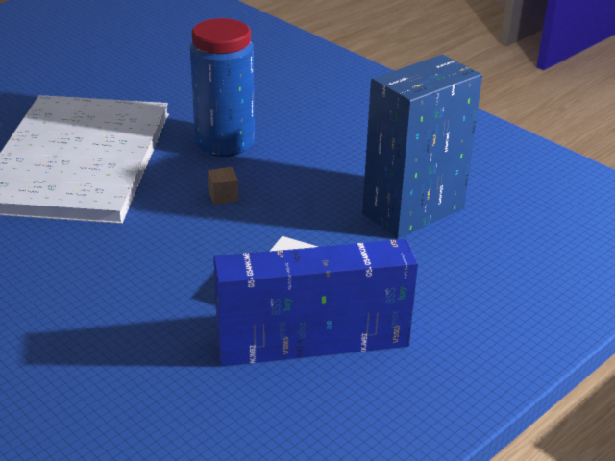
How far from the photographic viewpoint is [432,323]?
35.11 inches

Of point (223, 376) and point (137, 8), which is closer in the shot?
point (223, 376)

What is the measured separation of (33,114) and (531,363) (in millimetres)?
665

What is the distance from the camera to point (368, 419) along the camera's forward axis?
792mm

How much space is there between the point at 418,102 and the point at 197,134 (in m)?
0.312

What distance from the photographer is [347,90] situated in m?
1.266

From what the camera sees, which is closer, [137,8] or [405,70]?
[405,70]

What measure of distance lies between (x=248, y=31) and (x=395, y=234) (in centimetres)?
28.0

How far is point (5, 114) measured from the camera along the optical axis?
3.923 ft

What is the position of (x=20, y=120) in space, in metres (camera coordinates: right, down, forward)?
(-0.351, -0.135, 1.185)

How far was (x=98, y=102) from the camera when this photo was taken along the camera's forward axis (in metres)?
1.193

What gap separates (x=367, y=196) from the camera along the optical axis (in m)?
1.014

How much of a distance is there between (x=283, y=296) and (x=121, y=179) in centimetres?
32.6

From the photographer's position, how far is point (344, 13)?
3840mm

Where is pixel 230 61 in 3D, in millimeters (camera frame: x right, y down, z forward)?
(-84, -183, 1051)

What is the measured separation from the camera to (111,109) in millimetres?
1180

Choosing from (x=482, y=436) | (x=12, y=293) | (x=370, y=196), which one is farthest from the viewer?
(x=370, y=196)
